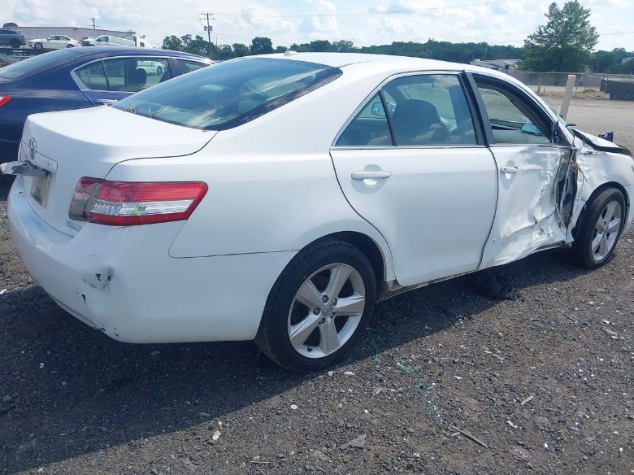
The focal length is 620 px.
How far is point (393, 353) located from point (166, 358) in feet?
4.46

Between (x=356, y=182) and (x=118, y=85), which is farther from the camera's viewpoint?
(x=118, y=85)

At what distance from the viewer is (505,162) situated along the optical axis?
162 inches

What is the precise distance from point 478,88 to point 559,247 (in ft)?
5.33

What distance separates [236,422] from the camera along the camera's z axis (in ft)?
9.96

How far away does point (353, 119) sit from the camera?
3412mm

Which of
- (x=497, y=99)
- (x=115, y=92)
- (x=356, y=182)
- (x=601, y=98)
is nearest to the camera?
(x=356, y=182)

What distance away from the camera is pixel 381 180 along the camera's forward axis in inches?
135

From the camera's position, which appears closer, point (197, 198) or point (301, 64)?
point (197, 198)

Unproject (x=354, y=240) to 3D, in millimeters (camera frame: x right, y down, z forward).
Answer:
(212, 16, 3461)

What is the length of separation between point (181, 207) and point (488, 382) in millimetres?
2007

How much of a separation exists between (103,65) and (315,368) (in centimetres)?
521

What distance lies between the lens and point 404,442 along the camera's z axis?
9.68ft

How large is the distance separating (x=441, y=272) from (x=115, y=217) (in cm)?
210

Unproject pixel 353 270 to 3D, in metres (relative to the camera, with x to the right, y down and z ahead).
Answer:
(0.21, 0.18, 3.43)

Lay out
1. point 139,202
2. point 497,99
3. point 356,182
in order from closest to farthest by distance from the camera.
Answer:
point 139,202, point 356,182, point 497,99

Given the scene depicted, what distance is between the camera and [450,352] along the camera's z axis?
12.6 feet

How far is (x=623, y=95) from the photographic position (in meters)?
36.8

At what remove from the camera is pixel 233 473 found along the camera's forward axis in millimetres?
2682

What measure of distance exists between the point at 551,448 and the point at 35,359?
2.77m

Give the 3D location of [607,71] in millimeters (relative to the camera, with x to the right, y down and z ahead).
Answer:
(36397, -20813, 77194)

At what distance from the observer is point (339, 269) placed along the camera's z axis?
3.37m

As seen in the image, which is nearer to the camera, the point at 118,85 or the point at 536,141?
the point at 536,141
